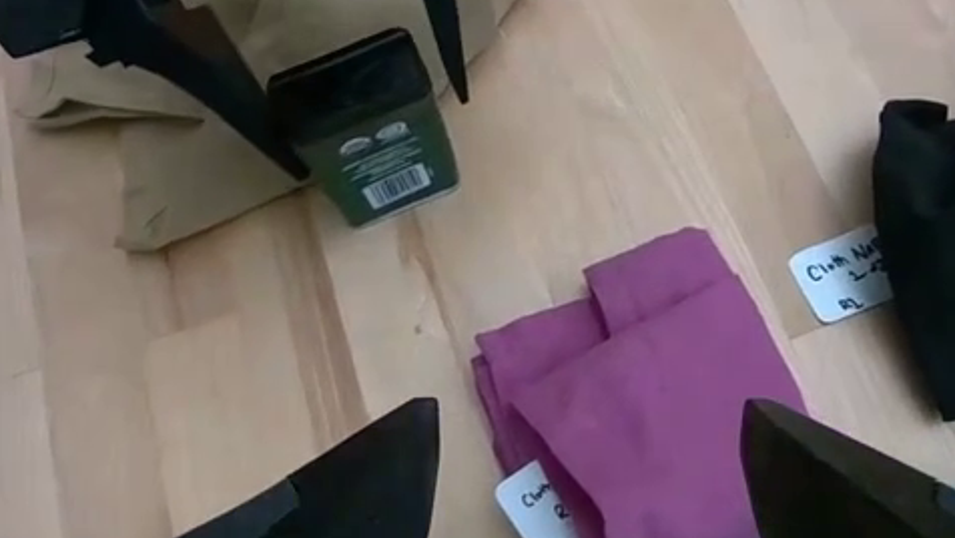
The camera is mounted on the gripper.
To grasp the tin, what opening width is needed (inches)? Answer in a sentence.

It measures about 2.2 inches.

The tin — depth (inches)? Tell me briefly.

Maybe 9.7 inches.

